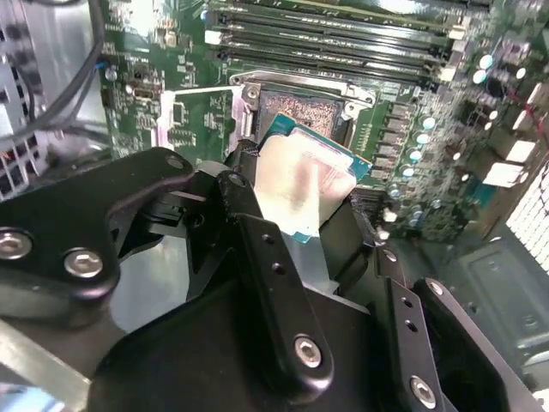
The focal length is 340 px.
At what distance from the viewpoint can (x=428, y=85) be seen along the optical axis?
0.718ft

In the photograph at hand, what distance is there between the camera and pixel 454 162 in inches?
10.43

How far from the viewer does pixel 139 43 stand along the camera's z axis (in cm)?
22.5

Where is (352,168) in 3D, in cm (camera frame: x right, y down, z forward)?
(3.3, -1.5, 14.1)

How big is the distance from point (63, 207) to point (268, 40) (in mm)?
188

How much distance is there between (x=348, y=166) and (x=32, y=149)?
10.25 inches

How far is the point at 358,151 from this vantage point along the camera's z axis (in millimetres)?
263

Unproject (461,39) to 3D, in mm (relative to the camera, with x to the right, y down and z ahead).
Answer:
(117, -102, 209)

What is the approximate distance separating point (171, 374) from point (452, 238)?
0.312m

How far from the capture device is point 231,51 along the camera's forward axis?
8.78 inches

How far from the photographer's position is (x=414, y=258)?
0.292 m

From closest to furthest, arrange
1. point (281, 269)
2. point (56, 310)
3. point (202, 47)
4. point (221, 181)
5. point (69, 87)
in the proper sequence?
point (56, 310) → point (281, 269) → point (221, 181) → point (69, 87) → point (202, 47)

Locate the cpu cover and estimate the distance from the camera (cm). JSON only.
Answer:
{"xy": [196, 120], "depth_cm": 25.4}

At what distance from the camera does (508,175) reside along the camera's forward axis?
0.237m

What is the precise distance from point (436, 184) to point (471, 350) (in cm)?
21.1

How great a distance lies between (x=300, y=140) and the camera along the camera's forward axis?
5.30 inches

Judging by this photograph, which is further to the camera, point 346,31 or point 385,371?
point 346,31

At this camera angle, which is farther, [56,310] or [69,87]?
[69,87]
